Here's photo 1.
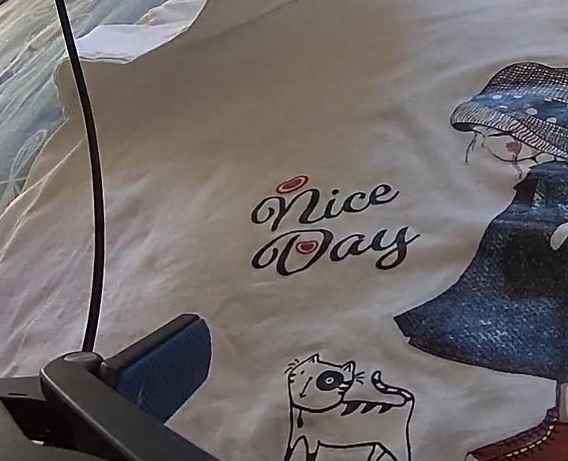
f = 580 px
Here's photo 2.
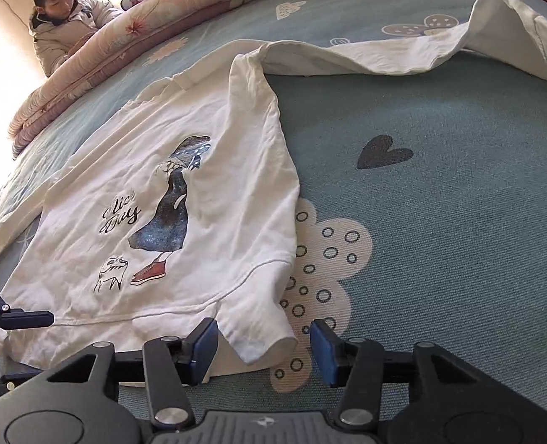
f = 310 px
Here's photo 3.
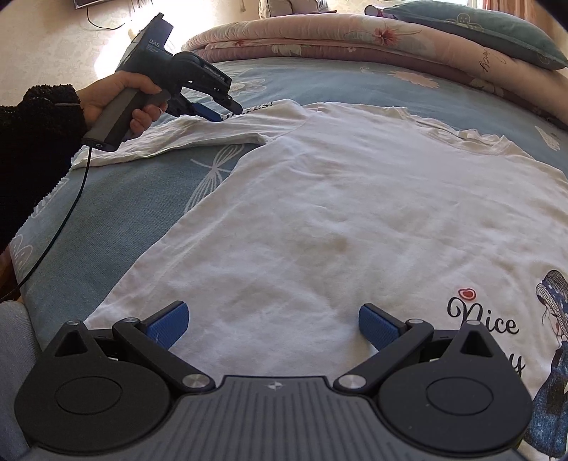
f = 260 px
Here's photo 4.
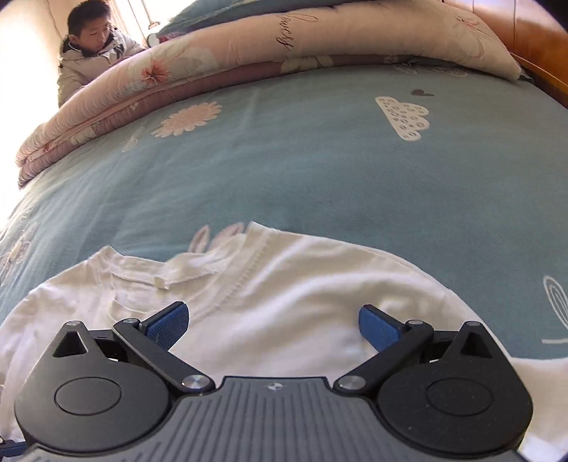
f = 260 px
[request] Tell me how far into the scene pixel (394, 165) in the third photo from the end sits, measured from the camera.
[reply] 0.209 m
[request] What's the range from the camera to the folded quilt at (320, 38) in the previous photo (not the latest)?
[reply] 0.722 m
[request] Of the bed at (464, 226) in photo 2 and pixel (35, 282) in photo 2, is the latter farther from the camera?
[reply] Yep
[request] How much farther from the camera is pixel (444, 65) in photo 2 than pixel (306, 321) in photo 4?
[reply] 0.098 m
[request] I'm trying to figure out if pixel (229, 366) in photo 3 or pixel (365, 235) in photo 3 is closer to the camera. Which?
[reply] Pixel (229, 366) in photo 3
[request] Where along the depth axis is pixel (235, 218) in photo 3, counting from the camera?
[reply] 0.216 m
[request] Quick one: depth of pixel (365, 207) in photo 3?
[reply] 0.211 m
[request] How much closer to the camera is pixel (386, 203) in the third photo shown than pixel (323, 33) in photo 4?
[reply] 0.195 m
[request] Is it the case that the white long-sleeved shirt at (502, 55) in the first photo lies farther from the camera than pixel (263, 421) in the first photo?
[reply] Yep
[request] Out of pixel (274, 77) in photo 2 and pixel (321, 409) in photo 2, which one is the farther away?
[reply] Pixel (274, 77) in photo 2
